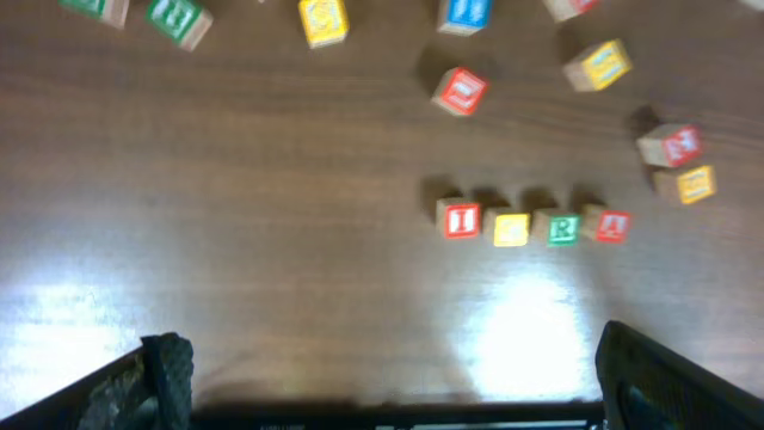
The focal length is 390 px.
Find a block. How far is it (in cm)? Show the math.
Pixel: (601, 65)
Edges: (586, 49), (609, 83)
Apparent size = sqrt((609 - 586)^2 + (83 - 49)^2) = 41 px
True size ≈ 3.7 cm
Depth = focal length * true size / apparent size = 390 * 3.7 / 41 = 35.2 cm
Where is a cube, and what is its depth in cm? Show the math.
Pixel: (460, 91)
Edges: (448, 111), (470, 74)
Apparent size = sqrt((470 - 448)^2 + (111 - 74)^2) = 43 px
True size ≈ 3.5 cm
Depth = focal length * true size / apparent size = 390 * 3.5 / 43 = 31.7 cm
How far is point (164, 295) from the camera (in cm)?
36.9
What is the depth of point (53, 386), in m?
0.380
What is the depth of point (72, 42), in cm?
30.7
